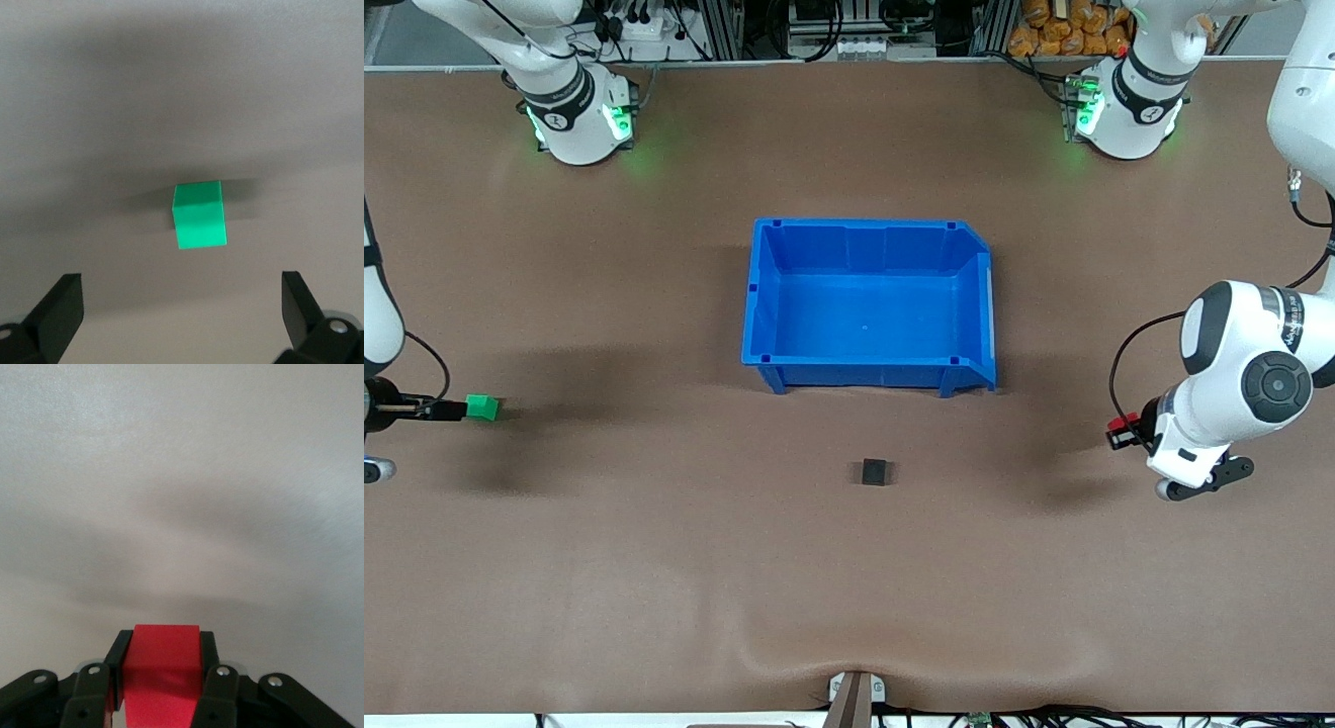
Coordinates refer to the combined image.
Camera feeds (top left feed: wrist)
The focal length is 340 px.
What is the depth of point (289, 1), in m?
0.217
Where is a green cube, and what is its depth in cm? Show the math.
Position in the image: (199, 214)
Edge pixels: (195, 183), (201, 246)
Size in the image = √((201 − 195)² + (246 − 183)²) = 63 px
True size ≈ 4.8 cm
Depth = focal length × true size ÷ size in the image = 340 × 4.8 ÷ 63 = 25.9 cm
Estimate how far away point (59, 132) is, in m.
0.250
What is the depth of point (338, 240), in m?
0.287
